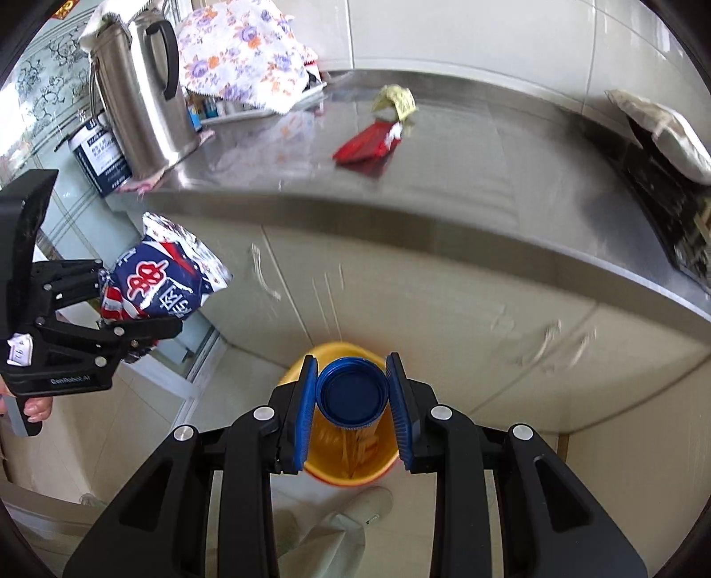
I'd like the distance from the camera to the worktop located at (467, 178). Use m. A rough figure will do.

~0.24 m

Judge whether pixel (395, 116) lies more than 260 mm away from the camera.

Yes

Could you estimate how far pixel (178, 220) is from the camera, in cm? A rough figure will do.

~38 cm

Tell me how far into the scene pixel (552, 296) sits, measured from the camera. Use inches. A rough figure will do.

~9 in

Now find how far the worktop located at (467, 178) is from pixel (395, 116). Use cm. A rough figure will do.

~19 cm

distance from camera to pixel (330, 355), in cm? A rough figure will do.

~47 cm

